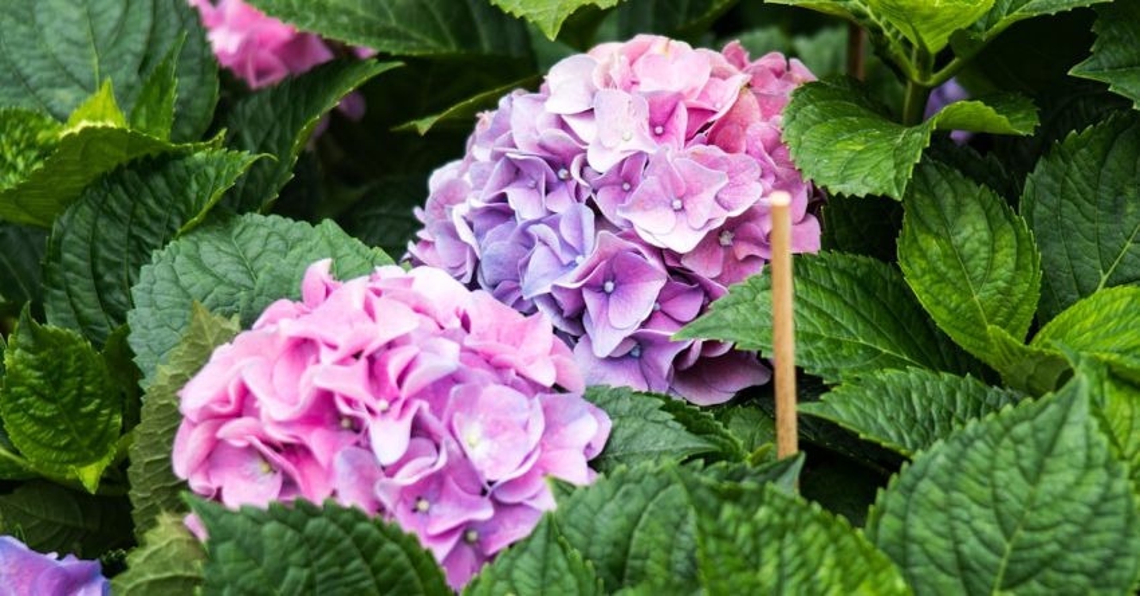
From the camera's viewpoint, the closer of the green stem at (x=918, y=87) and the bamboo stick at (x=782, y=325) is the bamboo stick.
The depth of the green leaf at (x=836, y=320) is 77cm.
